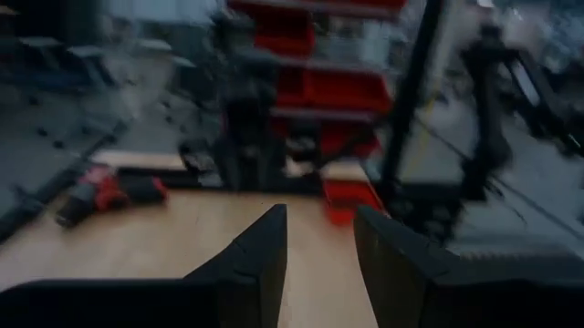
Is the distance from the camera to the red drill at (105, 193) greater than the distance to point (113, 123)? Nope
